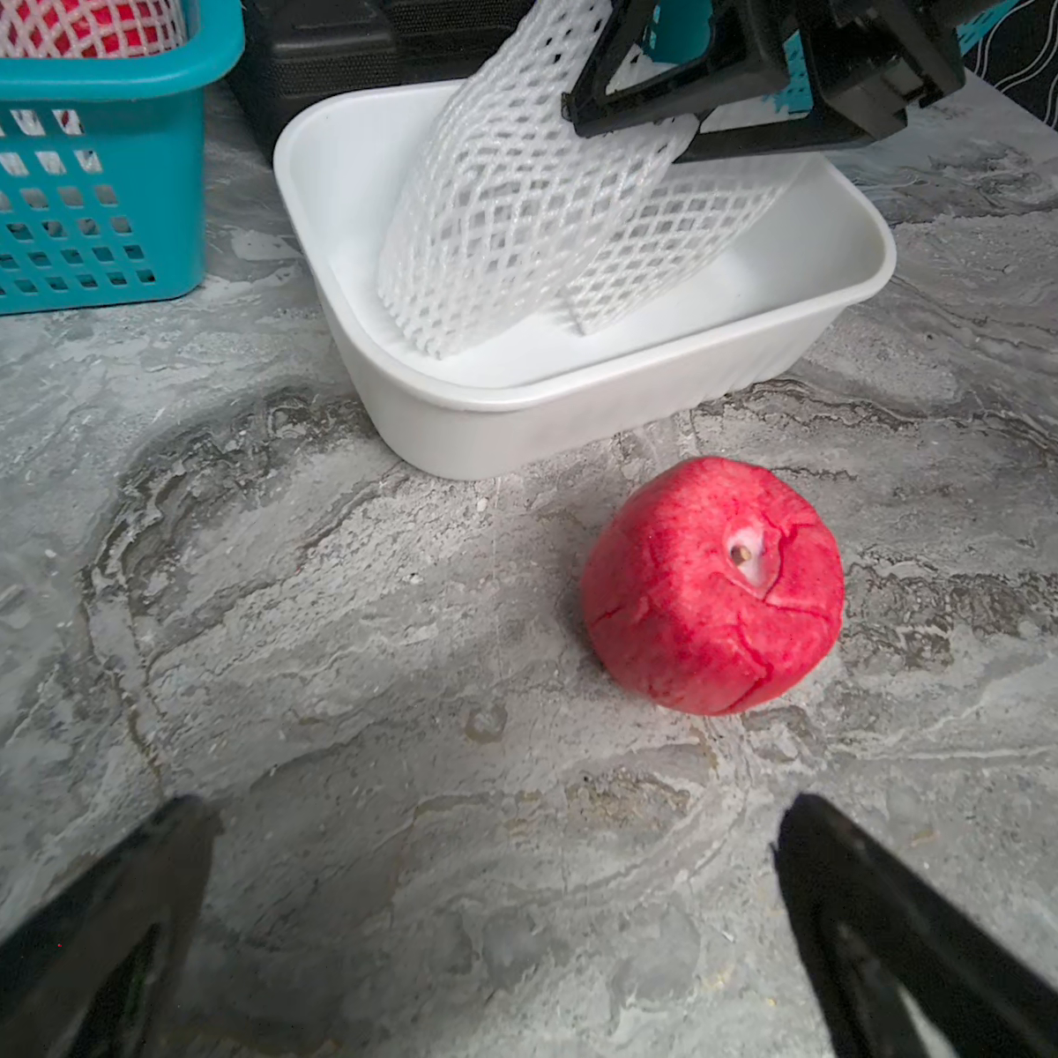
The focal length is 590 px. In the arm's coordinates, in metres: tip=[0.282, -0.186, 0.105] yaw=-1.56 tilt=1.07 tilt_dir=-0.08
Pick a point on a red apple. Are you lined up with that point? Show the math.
Red apple: at (710, 585)
Spot straight below the gripper: (449, 876)
Gap right in the picture ≈ 0.061 m
Gap up in the picture ≈ 0.060 m
Picture right, in the arm's axes = (cos(yaw), sin(yaw)) = (cos(-1.56), sin(-1.56)) = (0.011, -1.000)
Picture up, in the arm's axes = (-sin(yaw), cos(yaw)) = (1.000, 0.011)
Move = gap right × picture right + gap up × picture up = 0.061 × (0.011, -1.000) + 0.060 × (1.000, 0.011) = (0.061, -0.060) m
Goal = tip + move = (0.282, -0.186) + (0.061, -0.060) = (0.343, -0.246) m
Length of the move = √(0.061² + (-0.060)²) = 0.086 m
Lined up (within 0.02 m)? 0.086 ≥ 0.02, so no
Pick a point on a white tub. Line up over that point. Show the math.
White tub: at (540, 391)
Spot straight below the gripper: (449, 876)
Gap right in the picture ≈ 0.015 m
Gap up in the picture ≈ 0.117 m
Picture right, in the arm's axes = (cos(yaw), sin(yaw)) = (cos(-1.56), sin(-1.56)) = (0.011, -1.000)
Picture up, in the arm's axes = (-sin(yaw), cos(yaw)) = (1.000, 0.011)
Move = gap right × picture right + gap up × picture up = 0.015 × (0.011, -1.000) + 0.117 × (1.000, 0.011) = (0.117, -0.014) m
Goal = tip + move = (0.282, -0.186) + (0.117, -0.014) = (0.399, -0.200) m
Length of the move = √(0.117² + (-0.014)²) = 0.118 m
Lined up to begin with (within 0.02 m)? 0.118 ≥ 0.02, so no
